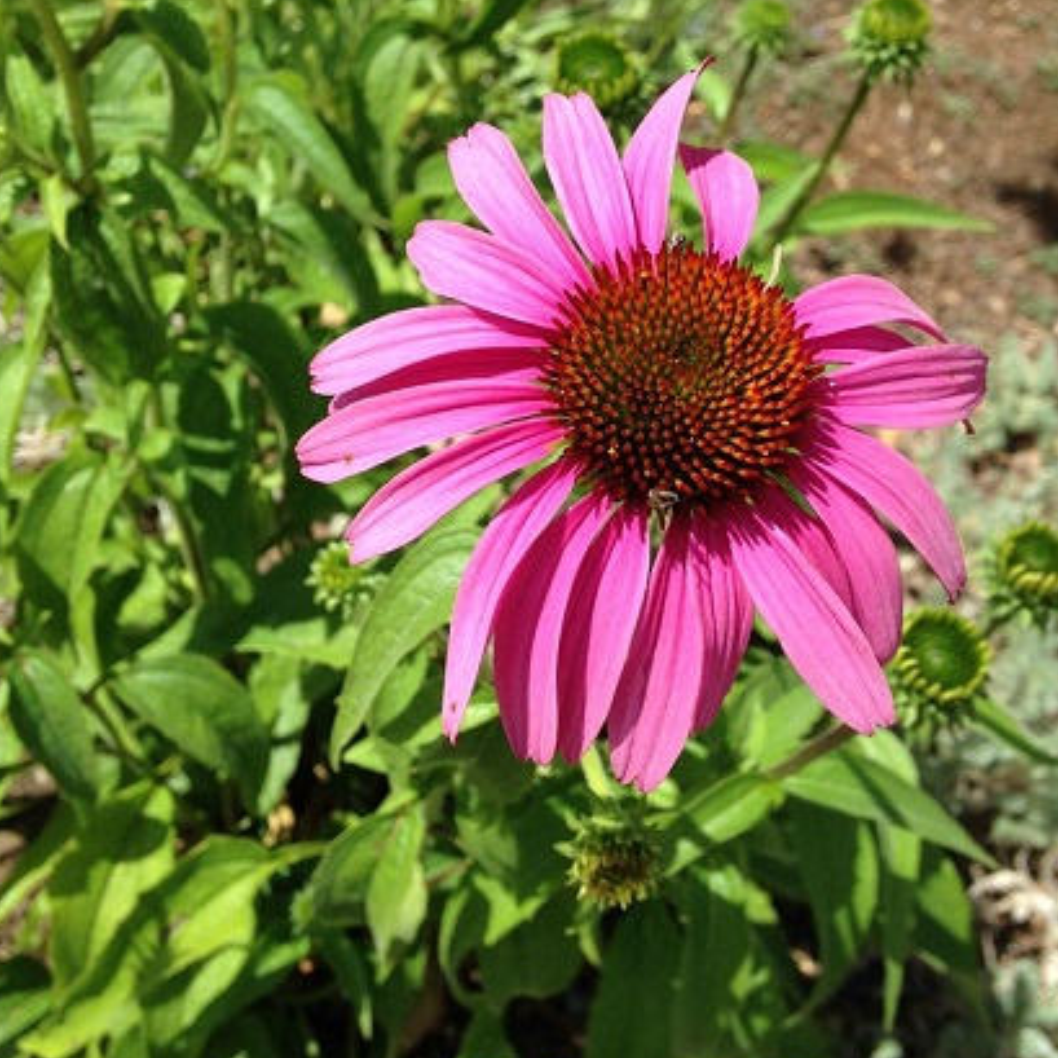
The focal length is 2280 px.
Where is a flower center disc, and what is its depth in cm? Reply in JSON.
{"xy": [679, 378], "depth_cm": 31.3}
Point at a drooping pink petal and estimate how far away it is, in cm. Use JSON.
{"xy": [495, 580], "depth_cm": 29.6}
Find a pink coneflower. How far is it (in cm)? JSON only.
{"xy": [645, 446], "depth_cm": 31.2}
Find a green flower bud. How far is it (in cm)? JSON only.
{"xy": [937, 673], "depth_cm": 36.5}
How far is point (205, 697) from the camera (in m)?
0.39
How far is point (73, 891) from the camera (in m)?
0.41
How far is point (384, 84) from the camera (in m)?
0.43
